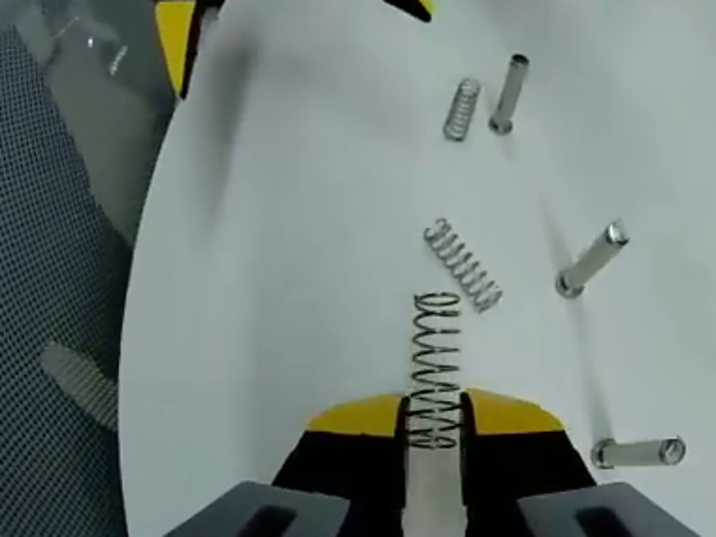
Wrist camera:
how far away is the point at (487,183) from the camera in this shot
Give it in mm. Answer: Approx. 226 millimeters
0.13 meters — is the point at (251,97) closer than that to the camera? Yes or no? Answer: No
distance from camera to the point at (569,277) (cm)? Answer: Approx. 18.5 centimeters
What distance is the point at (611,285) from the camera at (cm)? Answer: Approx. 19.3 centimeters
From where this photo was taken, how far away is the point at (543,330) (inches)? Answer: Approx. 7.3 inches
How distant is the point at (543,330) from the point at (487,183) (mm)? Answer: Approx. 94 millimeters
